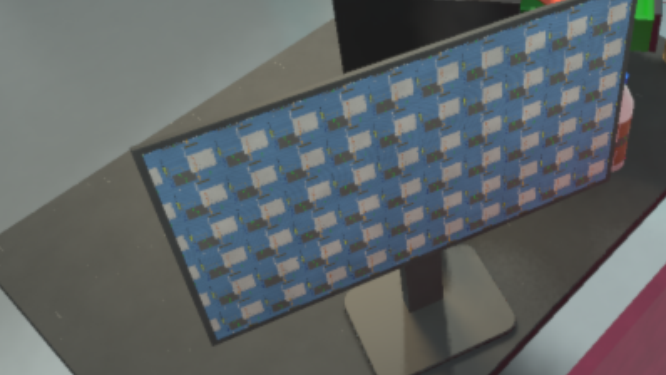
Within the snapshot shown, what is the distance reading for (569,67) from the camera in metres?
1.04

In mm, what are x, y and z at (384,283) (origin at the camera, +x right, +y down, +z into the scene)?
(79, 144, 1350)

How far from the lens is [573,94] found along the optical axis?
1.08m

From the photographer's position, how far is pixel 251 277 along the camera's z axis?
3.591ft

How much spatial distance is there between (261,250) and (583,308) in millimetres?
1318

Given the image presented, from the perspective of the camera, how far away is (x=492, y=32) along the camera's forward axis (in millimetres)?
948

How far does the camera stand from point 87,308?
4.614 feet

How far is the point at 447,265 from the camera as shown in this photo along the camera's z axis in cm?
135.5

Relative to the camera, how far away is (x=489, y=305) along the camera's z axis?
1.30m

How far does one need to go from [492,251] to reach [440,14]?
0.38 metres

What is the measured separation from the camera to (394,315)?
1312 mm

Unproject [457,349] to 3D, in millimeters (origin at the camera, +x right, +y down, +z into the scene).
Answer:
(178, 228, 1263)

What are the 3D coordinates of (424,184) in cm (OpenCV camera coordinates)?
(11.4, -0.3, 109.3)

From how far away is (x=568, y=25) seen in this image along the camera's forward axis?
3.227 ft
